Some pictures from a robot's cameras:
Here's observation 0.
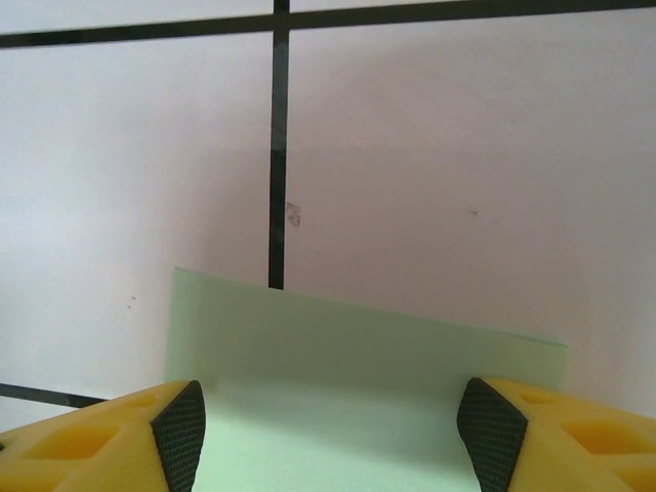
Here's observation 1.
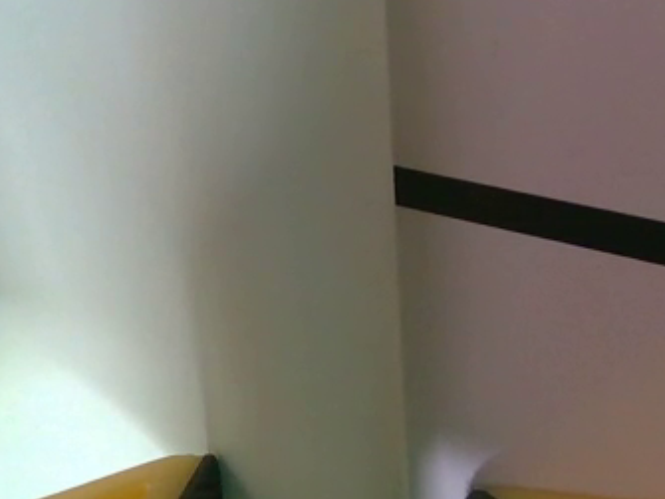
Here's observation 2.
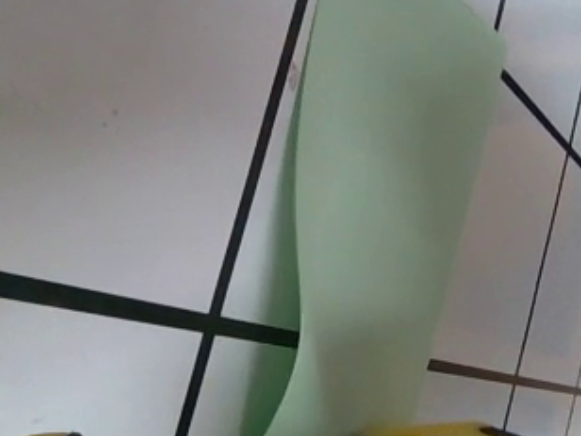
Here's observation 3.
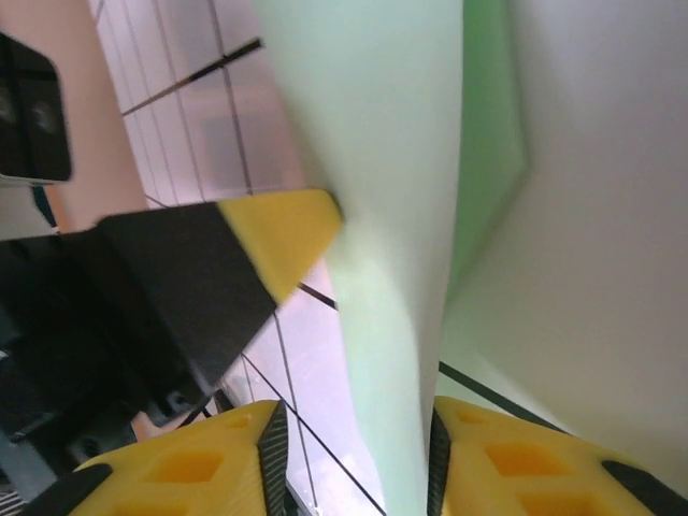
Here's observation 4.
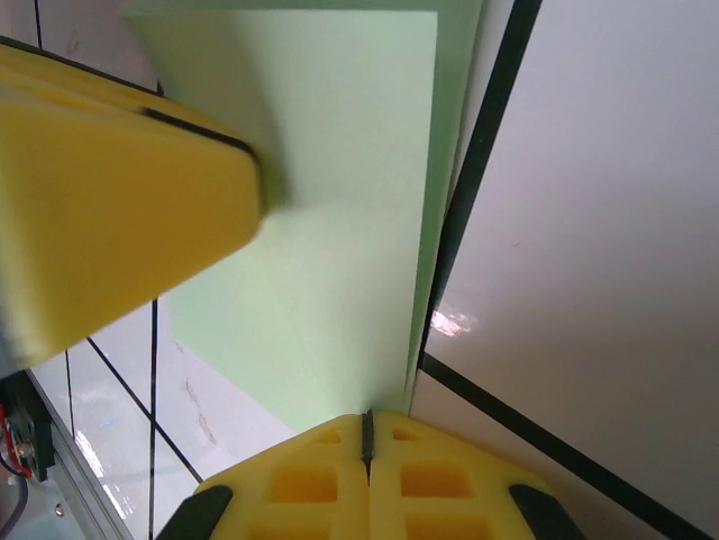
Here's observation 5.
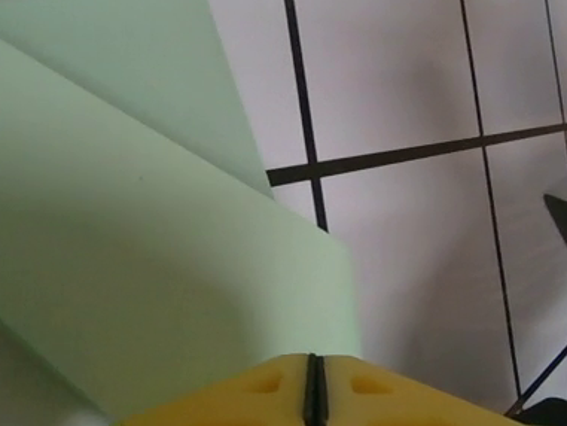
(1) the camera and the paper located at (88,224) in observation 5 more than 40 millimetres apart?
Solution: yes
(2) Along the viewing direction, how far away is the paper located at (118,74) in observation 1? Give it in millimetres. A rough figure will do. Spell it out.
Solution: seventy-two millimetres
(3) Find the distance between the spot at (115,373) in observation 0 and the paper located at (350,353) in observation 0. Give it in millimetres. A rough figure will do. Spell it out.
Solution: sixty-seven millimetres
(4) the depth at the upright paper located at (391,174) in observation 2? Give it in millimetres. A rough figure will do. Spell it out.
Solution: two hundred five millimetres
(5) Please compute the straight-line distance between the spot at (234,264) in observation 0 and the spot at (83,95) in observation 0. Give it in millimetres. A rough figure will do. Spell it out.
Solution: sixty-one millimetres
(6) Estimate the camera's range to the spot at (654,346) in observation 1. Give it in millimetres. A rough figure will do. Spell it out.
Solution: sixty-one millimetres
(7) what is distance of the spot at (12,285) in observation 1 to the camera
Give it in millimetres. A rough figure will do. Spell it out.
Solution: ninety-five millimetres
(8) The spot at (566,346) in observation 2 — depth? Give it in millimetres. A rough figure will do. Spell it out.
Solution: three hundred seventy millimetres
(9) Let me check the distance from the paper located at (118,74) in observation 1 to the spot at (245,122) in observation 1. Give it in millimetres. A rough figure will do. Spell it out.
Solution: fourteen millimetres
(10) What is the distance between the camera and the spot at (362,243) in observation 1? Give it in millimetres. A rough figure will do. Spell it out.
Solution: sixty-seven millimetres
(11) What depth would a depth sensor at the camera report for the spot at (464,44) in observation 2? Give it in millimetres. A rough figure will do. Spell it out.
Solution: two hundred twenty-nine millimetres
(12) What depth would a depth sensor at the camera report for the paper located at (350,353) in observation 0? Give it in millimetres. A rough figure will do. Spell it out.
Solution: ninety-seven millimetres
